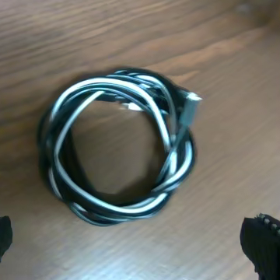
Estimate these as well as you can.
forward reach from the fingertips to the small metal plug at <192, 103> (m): 0.120
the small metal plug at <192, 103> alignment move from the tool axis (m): right 0.051 and up 0.011
